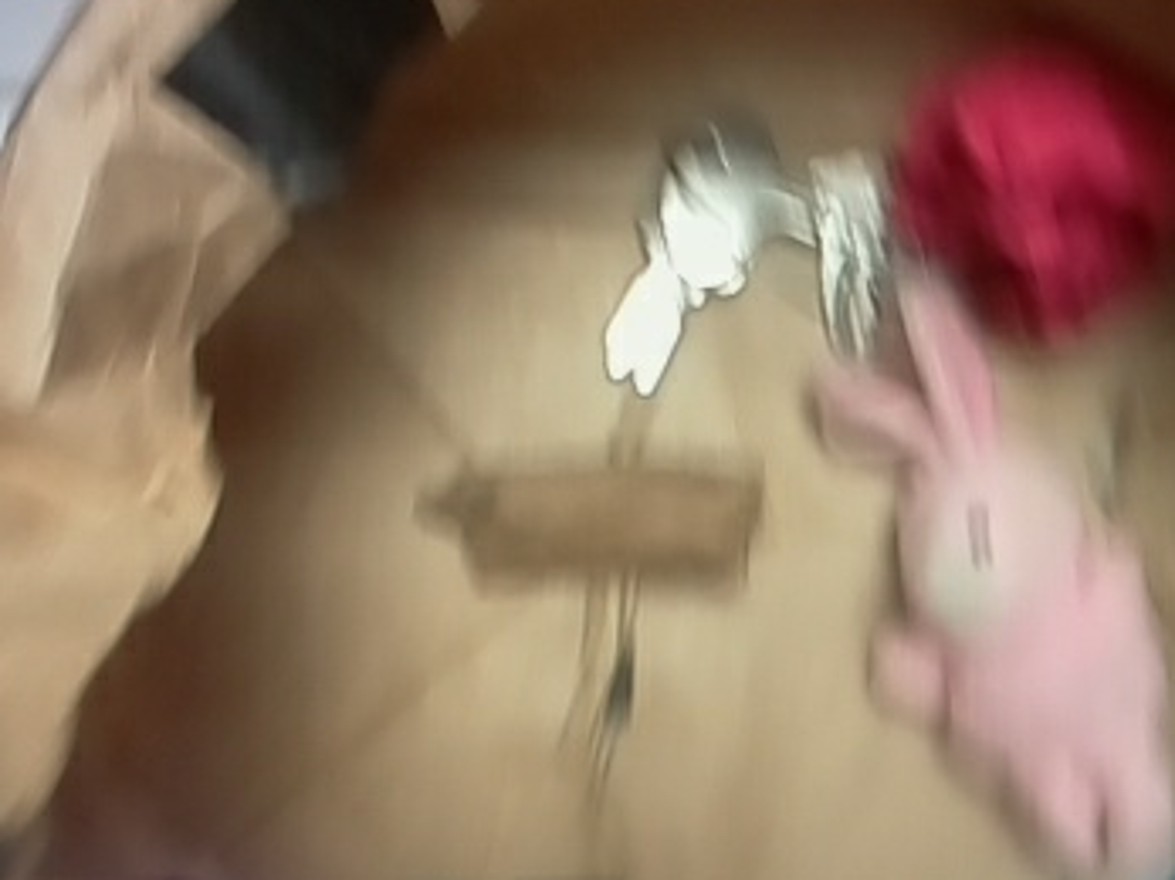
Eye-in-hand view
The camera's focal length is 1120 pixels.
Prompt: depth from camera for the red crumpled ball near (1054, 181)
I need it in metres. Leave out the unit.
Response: 0.205

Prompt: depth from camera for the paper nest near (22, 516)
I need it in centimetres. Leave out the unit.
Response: 12.8

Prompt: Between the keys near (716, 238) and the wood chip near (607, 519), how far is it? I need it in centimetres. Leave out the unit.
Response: 6.2

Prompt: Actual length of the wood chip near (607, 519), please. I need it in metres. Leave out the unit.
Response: 0.067

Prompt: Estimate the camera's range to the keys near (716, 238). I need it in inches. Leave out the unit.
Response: 9.1

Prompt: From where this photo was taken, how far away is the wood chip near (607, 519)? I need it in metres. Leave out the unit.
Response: 0.227

